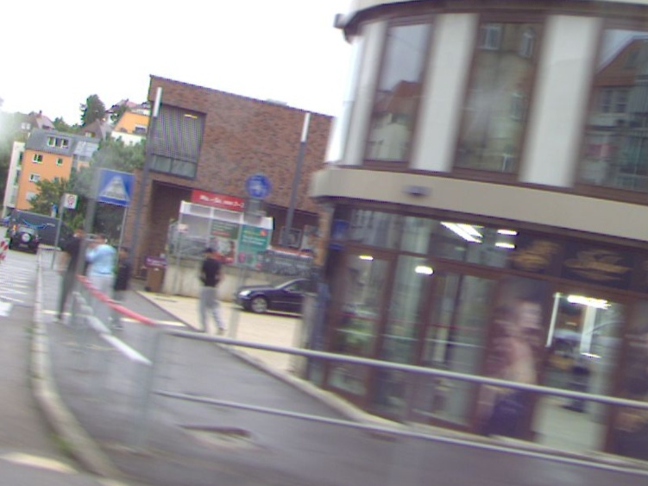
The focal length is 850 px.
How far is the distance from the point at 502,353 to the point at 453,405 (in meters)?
2.38

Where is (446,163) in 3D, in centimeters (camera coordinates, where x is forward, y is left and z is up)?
(1203, -174, 108)

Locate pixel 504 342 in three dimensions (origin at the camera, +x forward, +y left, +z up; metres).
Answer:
(11.29, -2.43, -1.29)

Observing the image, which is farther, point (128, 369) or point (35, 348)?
point (35, 348)

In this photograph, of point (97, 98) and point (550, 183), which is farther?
point (97, 98)

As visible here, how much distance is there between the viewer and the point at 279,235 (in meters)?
43.0

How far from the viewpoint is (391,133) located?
1372cm

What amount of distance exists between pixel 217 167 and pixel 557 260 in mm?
31054

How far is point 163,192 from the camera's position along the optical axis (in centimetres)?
4197

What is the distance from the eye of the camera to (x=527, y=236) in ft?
37.1

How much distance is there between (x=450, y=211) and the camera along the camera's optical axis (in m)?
11.8

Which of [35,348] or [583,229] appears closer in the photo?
[583,229]

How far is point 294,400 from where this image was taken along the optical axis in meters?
10.4

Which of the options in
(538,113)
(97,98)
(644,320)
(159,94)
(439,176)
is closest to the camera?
(644,320)

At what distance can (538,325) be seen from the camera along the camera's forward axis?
11036mm

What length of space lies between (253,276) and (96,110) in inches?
702

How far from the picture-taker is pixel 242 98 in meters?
40.9

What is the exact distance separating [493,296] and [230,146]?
30.6 metres

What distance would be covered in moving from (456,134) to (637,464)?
521 centimetres

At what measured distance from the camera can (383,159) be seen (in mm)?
12733

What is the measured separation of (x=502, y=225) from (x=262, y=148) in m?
30.5

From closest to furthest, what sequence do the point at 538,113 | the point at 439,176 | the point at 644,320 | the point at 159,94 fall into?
the point at 644,320, the point at 538,113, the point at 439,176, the point at 159,94

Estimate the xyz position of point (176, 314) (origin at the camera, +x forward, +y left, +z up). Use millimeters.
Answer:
(23672, 4018, -1894)
